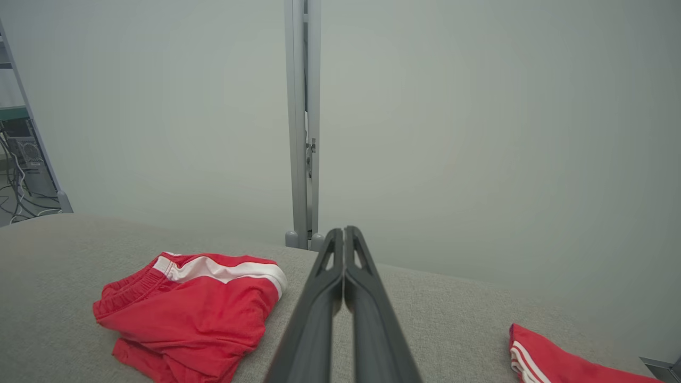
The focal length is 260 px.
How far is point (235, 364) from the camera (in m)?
0.22
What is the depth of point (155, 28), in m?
0.61
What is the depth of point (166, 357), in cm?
21.4
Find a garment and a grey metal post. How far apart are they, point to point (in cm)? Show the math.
Garment: at (188, 309), depth ≈ 24.0 cm
Grey metal post: at (296, 235), depth ≈ 74.3 cm
Gap in the image plane ≈ 3.0 cm
Depth gap = 74.3 − 24.0 = 50.3 cm
Distance = √(gap in the image plane² + depth gap²) = √(3.0² + 50.3²) = 50.4 cm
